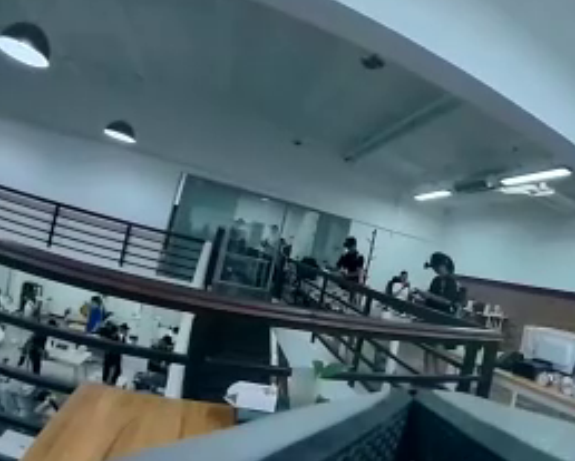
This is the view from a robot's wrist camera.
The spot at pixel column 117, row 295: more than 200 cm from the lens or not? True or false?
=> false
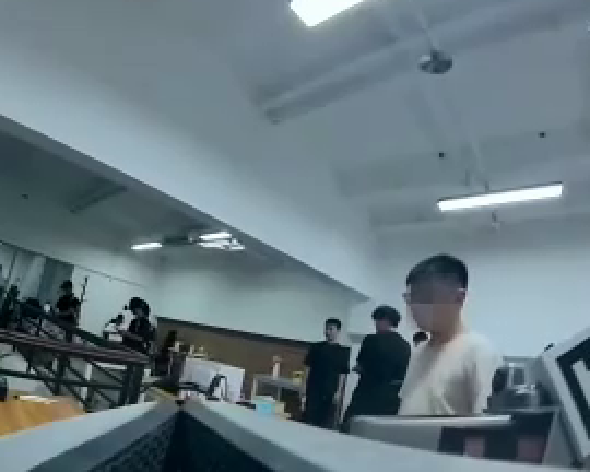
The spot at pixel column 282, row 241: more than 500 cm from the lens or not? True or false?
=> false
